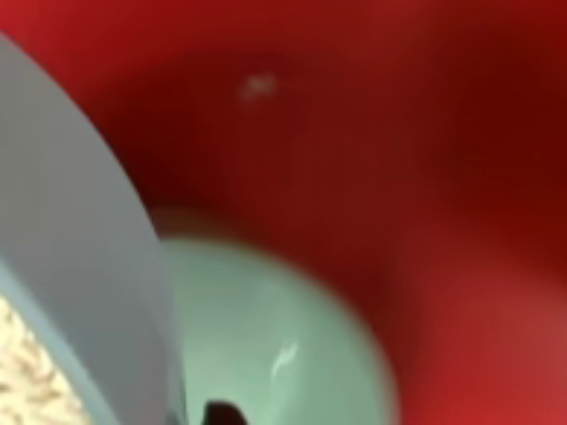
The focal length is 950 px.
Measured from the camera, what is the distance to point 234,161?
0.26 metres

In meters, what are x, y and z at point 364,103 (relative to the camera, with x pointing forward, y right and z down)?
(0.256, 0.021, -0.030)

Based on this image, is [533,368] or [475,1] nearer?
[475,1]

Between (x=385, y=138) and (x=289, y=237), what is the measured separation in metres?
0.04

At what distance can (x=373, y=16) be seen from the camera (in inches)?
9.71

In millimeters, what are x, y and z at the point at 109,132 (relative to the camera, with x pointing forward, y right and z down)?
(244, -46, -21)

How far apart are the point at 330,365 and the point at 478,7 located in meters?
0.10

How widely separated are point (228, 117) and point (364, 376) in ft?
0.24

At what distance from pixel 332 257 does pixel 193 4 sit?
0.08m

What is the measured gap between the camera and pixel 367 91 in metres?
0.26

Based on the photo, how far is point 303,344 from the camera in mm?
244

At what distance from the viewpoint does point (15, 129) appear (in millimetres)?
89

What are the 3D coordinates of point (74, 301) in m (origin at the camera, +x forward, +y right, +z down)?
(0.077, -0.017, 0.007)

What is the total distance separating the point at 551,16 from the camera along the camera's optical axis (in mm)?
256

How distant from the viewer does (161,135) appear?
0.815 ft

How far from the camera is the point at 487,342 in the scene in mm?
296

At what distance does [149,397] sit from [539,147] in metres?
0.21

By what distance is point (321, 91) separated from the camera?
252mm
